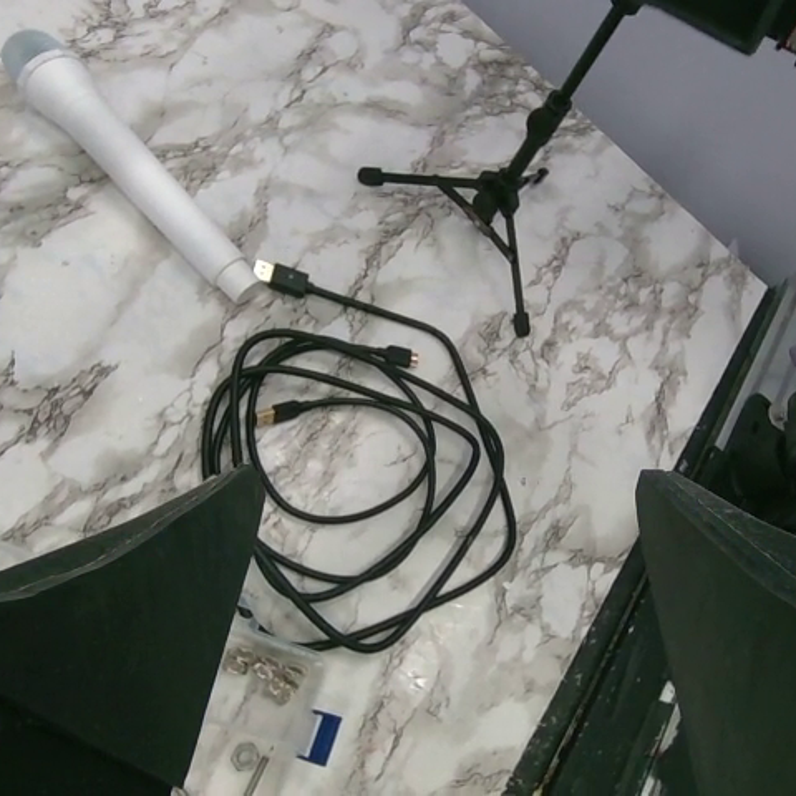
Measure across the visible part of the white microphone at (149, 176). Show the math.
Physical span ≈ 23.1 cm
Edge pixels: (10, 37), (257, 285)
Span in pixels = √((257 − 10)² + (285 − 37)²) = 350 px
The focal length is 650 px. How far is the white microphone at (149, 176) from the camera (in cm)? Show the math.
Distance = focal length × physical span / span in pixels = 650 × 23.1 / 350 = 42.9 cm
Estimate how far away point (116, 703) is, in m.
0.088
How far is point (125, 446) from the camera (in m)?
0.409
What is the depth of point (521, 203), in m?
0.638
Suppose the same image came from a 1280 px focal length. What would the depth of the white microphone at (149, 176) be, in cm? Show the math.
Distance = focal length × physical span / span in pixels = 1280 × 23.1 / 350 = 84.5 cm
